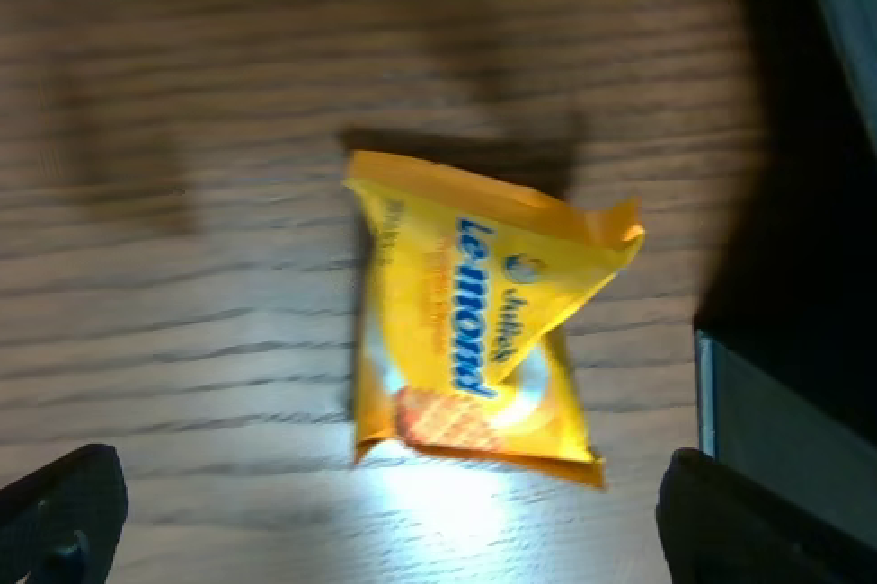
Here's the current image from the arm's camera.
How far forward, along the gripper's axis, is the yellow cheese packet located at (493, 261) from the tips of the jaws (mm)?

39

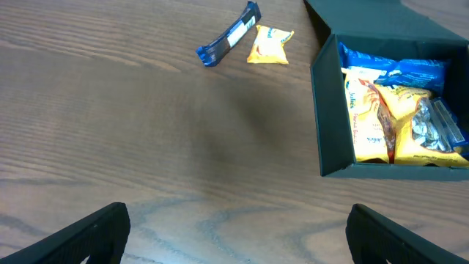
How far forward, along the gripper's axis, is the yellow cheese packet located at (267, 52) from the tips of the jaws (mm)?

311

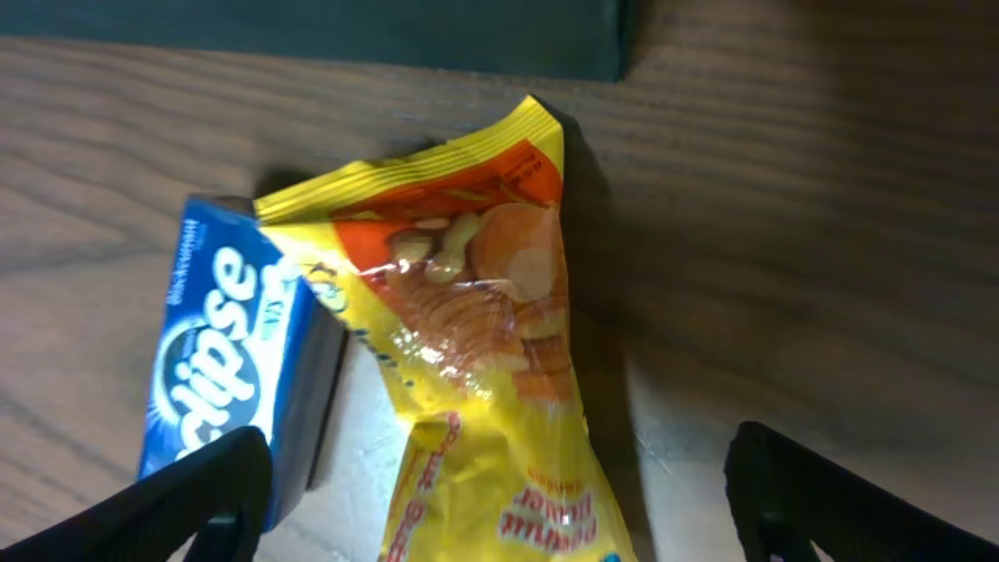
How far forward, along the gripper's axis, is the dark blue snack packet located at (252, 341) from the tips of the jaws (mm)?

26

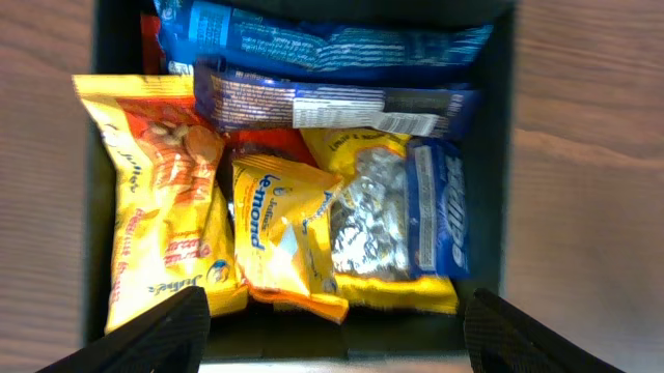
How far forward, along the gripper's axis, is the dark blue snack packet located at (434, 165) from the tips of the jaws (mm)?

101

